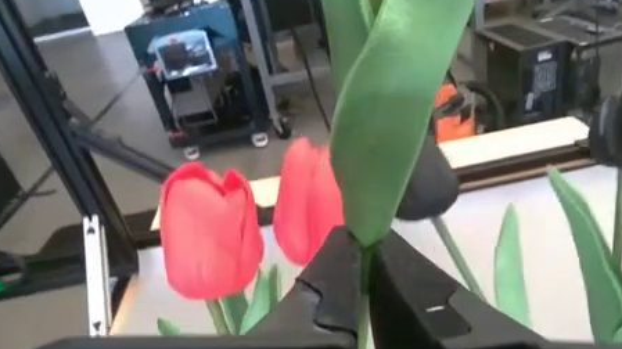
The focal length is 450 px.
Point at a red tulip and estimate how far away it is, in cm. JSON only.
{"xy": [211, 238], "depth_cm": 14.8}
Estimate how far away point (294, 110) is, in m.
3.029
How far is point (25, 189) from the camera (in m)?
2.788
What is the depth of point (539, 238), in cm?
53.6
